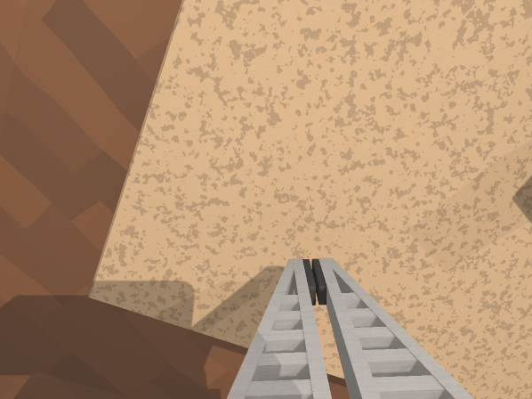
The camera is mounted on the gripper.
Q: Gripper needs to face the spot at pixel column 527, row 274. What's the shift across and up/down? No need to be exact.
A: Needs 0.07 m right and 0.01 m down to point at the spot at pixel column 527, row 274.
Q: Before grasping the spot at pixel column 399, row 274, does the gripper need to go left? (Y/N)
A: N
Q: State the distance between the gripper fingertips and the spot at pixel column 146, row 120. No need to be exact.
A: Around 0.06 m, I'd say.
